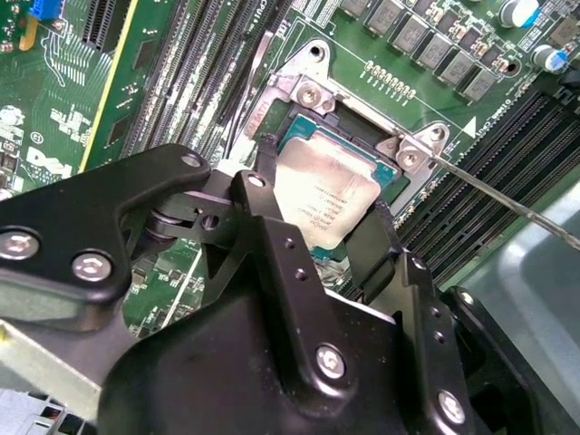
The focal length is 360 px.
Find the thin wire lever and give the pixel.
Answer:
(507, 199)

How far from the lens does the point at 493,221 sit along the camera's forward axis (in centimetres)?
15.8

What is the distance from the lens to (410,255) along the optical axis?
118mm

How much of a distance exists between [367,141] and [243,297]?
0.092m

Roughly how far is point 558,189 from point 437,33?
8.7 cm

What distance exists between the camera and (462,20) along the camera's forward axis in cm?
11.9

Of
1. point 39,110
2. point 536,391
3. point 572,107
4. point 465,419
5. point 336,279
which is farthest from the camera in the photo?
point 336,279

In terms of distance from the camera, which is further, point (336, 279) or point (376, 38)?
point (336, 279)

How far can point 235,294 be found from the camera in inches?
2.95

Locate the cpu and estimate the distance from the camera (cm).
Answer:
(325, 189), 13.8 cm

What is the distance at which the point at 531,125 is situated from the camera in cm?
13.5

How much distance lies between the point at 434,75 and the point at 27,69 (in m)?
0.151

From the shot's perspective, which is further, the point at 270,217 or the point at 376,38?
the point at 376,38

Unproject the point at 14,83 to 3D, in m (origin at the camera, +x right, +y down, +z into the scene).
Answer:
(-0.106, -0.051, 0.137)

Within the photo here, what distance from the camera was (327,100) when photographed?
13.3cm

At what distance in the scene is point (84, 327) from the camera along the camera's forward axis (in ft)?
0.198

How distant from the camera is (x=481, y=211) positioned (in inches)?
6.13

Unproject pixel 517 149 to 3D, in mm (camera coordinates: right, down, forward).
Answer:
(90, -26, 140)

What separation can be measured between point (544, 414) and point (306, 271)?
6.4 cm
